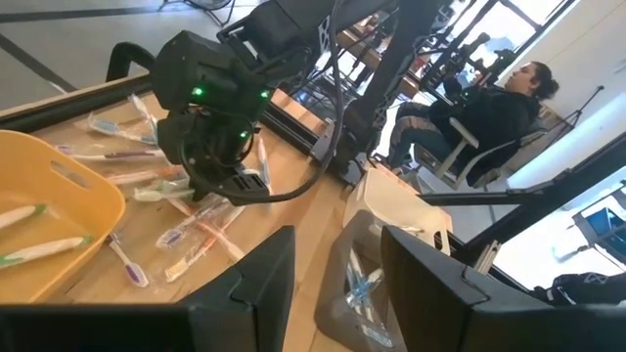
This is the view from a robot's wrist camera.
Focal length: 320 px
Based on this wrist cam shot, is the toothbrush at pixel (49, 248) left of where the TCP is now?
yep

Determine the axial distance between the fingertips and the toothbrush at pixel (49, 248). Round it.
roughly 17 centimetres

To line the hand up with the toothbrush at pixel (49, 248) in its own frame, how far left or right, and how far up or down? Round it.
27 centimetres left; 11 centimetres down

